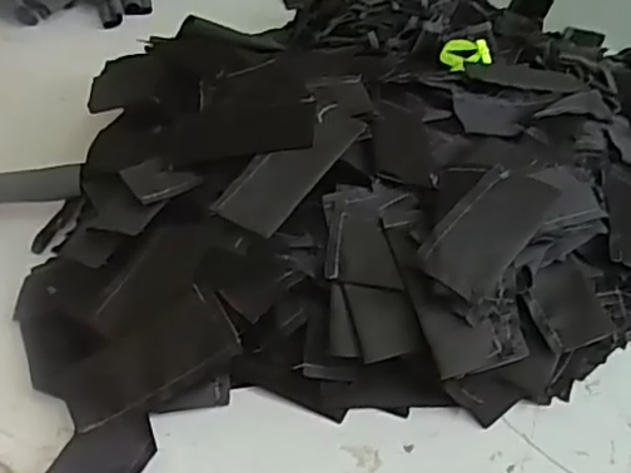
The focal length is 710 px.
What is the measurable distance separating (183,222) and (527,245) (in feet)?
0.786

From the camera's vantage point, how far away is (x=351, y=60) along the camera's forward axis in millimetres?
605

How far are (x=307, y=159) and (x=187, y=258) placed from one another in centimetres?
10.8

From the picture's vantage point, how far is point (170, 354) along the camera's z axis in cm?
47.0

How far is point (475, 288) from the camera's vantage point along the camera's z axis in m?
0.453

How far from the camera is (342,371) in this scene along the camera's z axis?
1.556ft

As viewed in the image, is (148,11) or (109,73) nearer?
(109,73)

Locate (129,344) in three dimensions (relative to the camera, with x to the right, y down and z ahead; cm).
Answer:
(-12.6, 7.3, 48.4)

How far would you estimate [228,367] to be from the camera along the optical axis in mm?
492

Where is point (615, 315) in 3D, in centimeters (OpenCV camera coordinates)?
(22.2, 5.9, 51.7)

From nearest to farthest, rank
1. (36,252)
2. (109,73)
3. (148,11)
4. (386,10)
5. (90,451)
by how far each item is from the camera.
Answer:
(90,451) → (36,252) → (109,73) → (386,10) → (148,11)

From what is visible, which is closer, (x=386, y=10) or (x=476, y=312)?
(x=476, y=312)

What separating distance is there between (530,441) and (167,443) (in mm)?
241

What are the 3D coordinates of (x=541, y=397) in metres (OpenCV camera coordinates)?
(0.155, 0.111, 0.482)

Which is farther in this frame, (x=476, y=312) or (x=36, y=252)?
(x=36, y=252)

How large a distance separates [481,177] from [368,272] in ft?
0.369

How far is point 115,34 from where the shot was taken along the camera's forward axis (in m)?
0.881

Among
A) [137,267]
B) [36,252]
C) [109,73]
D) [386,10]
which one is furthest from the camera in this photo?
[386,10]

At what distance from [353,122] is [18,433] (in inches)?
12.17

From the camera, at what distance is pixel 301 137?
51.4cm

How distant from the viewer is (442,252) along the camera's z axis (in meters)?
0.469

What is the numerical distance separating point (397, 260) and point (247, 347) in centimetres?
12.0

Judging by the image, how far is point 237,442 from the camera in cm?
46.8
